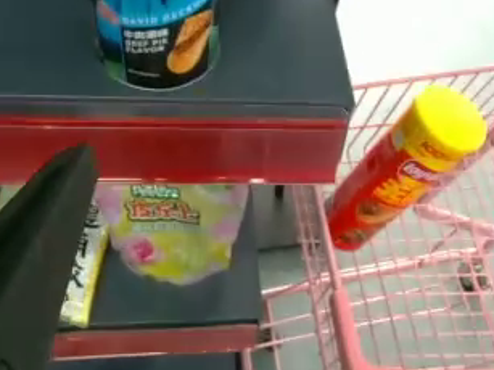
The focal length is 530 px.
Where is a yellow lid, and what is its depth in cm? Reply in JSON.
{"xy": [448, 115], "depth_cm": 44.7}
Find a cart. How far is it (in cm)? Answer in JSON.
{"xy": [438, 333], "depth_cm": 117.4}
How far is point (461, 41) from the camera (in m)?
1.753
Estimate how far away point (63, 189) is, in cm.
9.6
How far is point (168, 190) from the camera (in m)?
0.541
